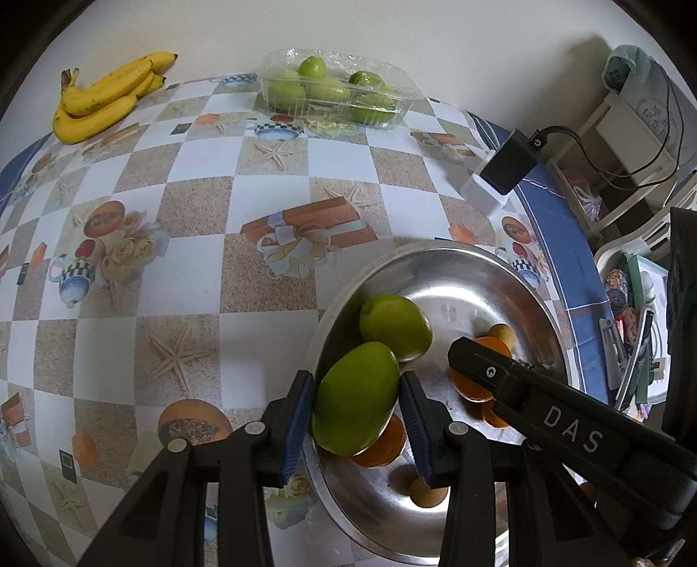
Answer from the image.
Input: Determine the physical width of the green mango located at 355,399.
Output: 0.035 m
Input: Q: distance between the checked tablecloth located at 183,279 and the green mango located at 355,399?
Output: 0.145 m
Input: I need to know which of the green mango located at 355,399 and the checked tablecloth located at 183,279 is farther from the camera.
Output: the checked tablecloth
